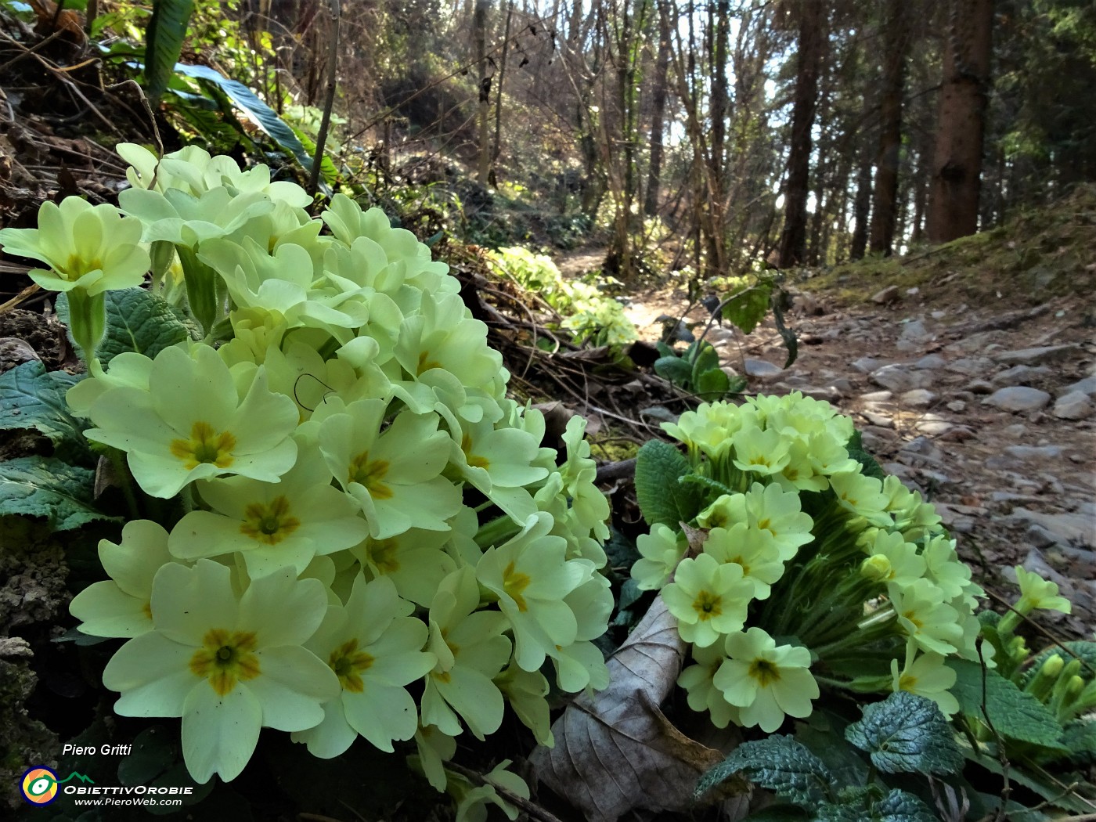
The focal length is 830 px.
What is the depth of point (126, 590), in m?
0.141
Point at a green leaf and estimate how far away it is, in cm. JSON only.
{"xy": [252, 109], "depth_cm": 43.5}
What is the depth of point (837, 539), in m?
0.240
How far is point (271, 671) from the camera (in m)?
0.140
